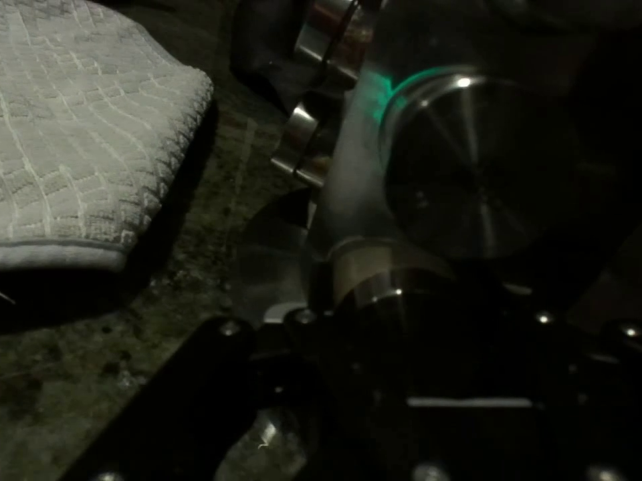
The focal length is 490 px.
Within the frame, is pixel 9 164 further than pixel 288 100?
No

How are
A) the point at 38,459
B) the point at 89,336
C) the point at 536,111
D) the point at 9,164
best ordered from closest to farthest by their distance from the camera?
the point at 536,111, the point at 38,459, the point at 89,336, the point at 9,164

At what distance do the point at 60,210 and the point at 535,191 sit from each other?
0.605ft

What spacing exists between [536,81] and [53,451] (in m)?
0.18

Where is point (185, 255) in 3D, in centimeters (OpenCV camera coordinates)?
(-7.2, 0.8, 25.7)

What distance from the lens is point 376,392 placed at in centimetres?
8.9

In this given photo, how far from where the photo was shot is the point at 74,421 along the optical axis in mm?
170

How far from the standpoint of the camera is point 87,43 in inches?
17.15

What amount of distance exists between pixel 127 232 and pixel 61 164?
62mm

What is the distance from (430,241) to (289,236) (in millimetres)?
130

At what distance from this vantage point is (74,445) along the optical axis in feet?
0.54

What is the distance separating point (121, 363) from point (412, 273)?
125mm

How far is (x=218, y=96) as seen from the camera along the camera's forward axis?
1.437ft

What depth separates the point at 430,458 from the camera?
0.07 metres

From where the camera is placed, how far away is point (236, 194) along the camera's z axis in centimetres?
31.8

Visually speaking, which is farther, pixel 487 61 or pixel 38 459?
pixel 38 459

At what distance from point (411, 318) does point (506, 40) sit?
72 mm

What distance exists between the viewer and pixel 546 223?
12.1 cm

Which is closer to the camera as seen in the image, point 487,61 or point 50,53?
point 487,61

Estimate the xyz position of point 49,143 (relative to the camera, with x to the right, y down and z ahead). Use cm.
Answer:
(-15.2, -5.5, 27.0)

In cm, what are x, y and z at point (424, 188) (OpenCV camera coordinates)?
(2.5, -1.3, 12.1)

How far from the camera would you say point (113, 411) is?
0.583ft

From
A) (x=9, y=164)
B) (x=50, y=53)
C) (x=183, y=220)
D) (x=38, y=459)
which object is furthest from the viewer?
(x=50, y=53)
